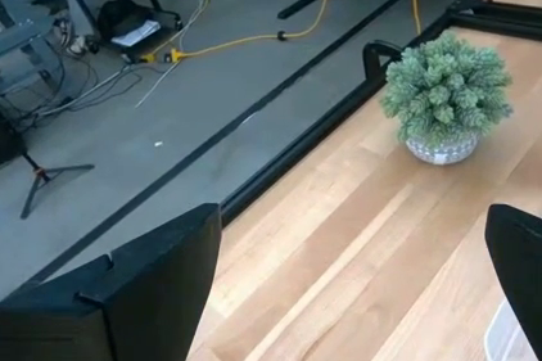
Q: What's the distance to the plant at (447, 79) from the camera position? (in meters) A rough figure will do.
A: The depth is 0.46 m.
Q: Do you know how wide the plant at (447, 79) is? (in meters) A rough figure will do.
A: 0.14 m, roughly.
